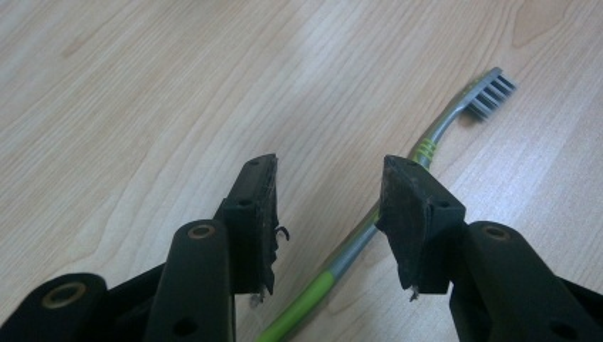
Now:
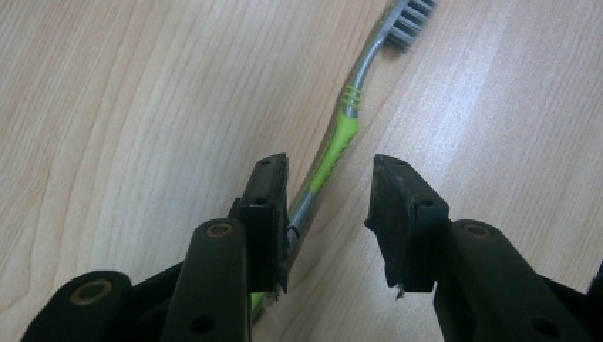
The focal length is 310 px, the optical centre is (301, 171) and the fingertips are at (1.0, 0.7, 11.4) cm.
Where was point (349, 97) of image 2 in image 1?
[424, 148]
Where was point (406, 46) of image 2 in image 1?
[483, 117]
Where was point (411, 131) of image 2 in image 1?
[475, 193]
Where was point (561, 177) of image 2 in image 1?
out of view
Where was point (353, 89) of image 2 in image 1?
[430, 142]
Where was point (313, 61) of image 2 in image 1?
[396, 113]
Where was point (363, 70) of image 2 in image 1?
[441, 128]
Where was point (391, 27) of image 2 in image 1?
[473, 98]
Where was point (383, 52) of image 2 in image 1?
[460, 118]
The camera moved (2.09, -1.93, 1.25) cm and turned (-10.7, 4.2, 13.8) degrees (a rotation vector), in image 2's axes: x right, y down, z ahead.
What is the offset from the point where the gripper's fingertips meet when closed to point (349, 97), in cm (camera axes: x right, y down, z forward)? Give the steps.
In image 1: (424, 148)
Lens distortion: small
Corrected for the turn = (424, 148) rotated by (10.7, -4.2, -13.8) degrees = (387, 63)
Shift in x = 387 - 349 = 38 px
Pixels from centre = 387 - 301 = 86 px
Depth = (focal length · move right - pixels from centre · move ahead) / shift = (310 · 2.09 - 86 · 1.25) / 38 = (647.9 - 107.5) / 38 = 540.4 / 38 = 14.2 cm
Right of the camera = (x - centre x) · depth / focal length = (349 - 301) · 14.2 / 310 = 2.2 cm
Down from the camera = (y - centre y) · depth / focal length = (97 - 171) · 14.2 / 310 = -3.4 cm
From the fingertips = (right, down, depth) - fingertips = (2.2, -3.4, 14.2) - (1.0, 0.7, 11.4) = (1.2, -4.1, 2.8) cm
Between the fingers? no
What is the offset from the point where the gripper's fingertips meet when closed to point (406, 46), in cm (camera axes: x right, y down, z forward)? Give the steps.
In image 1: (483, 117)
Lens distortion: small
Corrected for the turn = (483, 117) rotated by (10.7, -4.2, -13.8) degrees = (439, 17)
Shift in x = 439 - 406 = 33 px
Pixels from centre = 439 - 301 = 138 px
Depth = (focal length · move right - pixels from centre · move ahead) / shift = (310 · 2.09 - 138 · 1.25) / 33 = (647.9 - 172.5) / 33 = 475.4 / 33 = 14.4 cm
Right of the camera = (x - centre x) · depth / focal length = (406 - 301) · 14.4 / 310 = 4.9 cm
Down from the camera = (y - centre y) · depth / focal length = (46 - 171) · 14.4 / 310 = -5.8 cm
From the fingertips = (right, down, depth) - fingertips = (4.9, -5.8, 14.4) - (1.0, 0.7, 11.4) = (3.9, -6.5, 3.0) cm
Between the fingers? no
